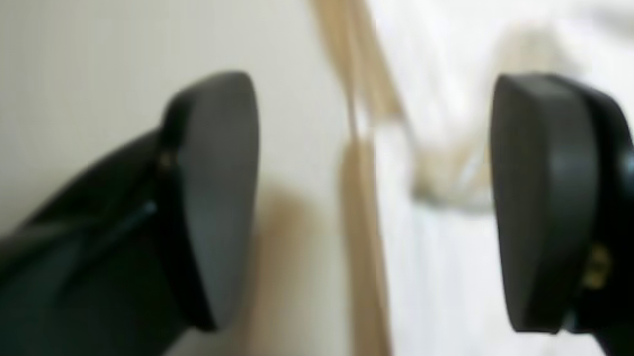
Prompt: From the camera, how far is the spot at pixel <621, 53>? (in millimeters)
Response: Approx. 178 millimetres

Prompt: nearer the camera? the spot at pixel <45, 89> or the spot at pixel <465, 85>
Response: The spot at pixel <465, 85>

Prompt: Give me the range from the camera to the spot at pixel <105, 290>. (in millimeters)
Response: Approx. 82 millimetres

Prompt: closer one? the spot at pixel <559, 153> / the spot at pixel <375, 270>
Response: The spot at pixel <559, 153>

